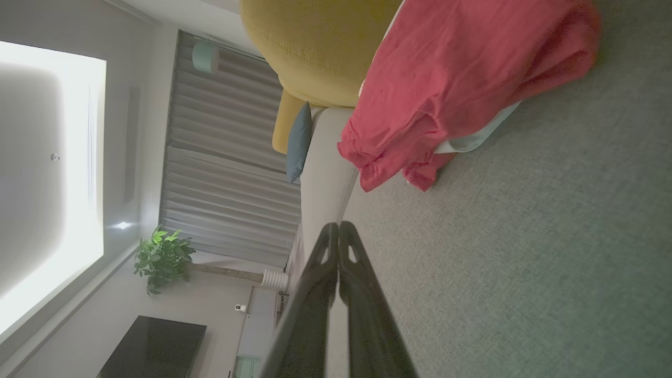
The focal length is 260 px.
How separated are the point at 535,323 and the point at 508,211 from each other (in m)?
0.061

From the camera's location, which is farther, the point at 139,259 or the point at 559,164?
the point at 139,259

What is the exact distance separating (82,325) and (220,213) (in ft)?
6.749

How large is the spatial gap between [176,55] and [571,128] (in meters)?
4.185

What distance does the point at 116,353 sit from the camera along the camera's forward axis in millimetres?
2323

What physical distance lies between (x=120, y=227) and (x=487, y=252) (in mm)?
4534

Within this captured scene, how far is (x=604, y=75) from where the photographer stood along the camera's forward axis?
4.59 inches

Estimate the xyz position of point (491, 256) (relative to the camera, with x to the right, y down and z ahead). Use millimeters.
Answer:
(93, 28, 154)

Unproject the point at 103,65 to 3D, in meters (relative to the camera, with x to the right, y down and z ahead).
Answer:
(-2.240, -1.392, 2.378)

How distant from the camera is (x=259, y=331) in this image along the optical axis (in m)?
2.742

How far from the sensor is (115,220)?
3337mm

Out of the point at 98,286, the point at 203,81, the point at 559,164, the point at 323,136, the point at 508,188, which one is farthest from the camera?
the point at 203,81

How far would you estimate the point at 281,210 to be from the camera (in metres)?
4.178

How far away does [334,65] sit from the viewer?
51.2cm

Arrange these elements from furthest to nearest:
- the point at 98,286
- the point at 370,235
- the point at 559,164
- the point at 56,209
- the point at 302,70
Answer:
1. the point at 98,286
2. the point at 56,209
3. the point at 302,70
4. the point at 370,235
5. the point at 559,164

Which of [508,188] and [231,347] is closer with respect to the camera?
[508,188]

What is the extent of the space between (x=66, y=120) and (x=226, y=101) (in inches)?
69.19

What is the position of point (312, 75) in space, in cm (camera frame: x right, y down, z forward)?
(-5.1, -28.7, 54.8)

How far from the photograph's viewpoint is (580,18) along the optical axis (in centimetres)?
10.8

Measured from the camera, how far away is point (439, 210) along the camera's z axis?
7.97 inches

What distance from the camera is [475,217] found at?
0.558 ft

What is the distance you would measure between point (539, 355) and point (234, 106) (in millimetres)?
4022

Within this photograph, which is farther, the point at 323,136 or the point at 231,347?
the point at 231,347
